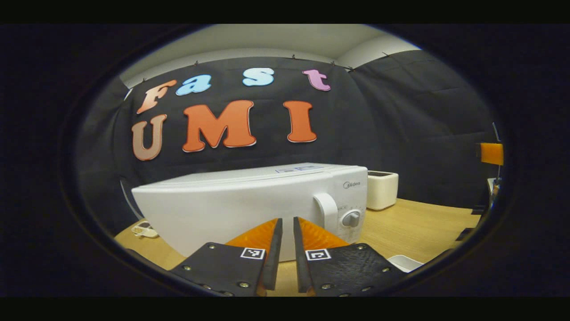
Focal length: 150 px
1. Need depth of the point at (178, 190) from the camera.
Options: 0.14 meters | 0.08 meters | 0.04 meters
0.14 meters
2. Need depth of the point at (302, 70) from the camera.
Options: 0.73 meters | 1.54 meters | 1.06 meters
0.73 meters
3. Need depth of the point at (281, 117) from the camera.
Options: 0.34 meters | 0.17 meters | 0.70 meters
0.70 meters
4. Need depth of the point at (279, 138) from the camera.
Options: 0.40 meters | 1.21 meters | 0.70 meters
0.70 meters
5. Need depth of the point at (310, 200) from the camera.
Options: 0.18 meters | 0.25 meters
0.18 meters
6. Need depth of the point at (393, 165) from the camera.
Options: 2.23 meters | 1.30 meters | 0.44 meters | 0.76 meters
0.76 meters
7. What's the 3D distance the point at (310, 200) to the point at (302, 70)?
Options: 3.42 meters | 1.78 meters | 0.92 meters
0.92 meters
